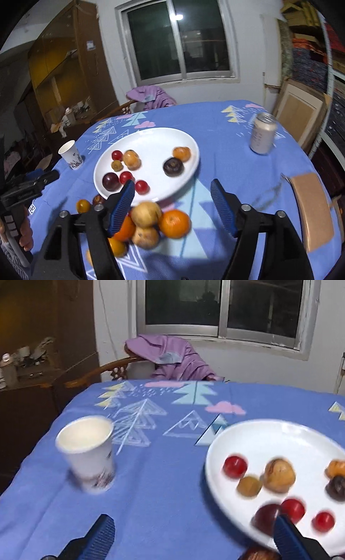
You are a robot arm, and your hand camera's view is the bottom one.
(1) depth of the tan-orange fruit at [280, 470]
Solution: About 236 mm.
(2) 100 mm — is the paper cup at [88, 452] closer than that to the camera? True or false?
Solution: False.
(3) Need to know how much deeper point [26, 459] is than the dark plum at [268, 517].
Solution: About 140 mm.
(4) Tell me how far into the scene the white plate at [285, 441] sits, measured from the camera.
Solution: About 340 mm.
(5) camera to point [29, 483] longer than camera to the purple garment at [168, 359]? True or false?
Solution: False.
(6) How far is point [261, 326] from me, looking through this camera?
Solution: About 1301 mm.
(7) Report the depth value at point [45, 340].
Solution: About 1173 mm.
